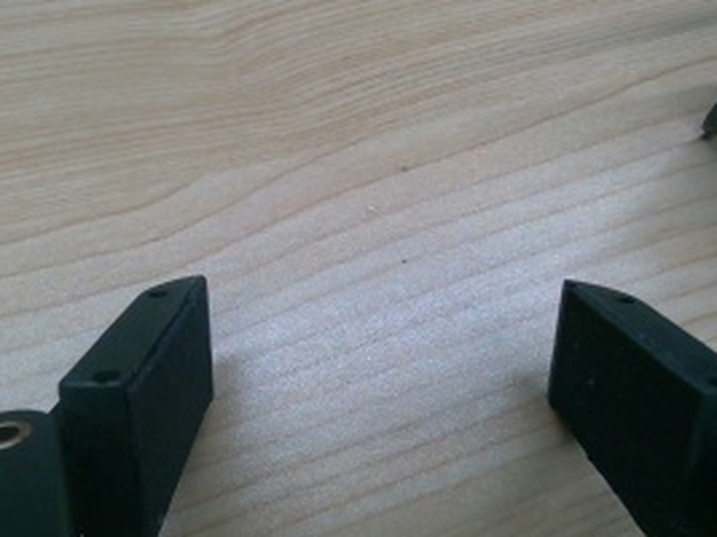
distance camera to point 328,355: 11.0 centimeters
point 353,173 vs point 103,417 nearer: Point 103,417
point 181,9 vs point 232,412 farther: Point 181,9
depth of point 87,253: 11.8 centimeters
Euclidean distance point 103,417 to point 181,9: 13.3 centimeters
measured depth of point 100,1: 15.9 centimeters
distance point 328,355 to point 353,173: 4.5 centimeters
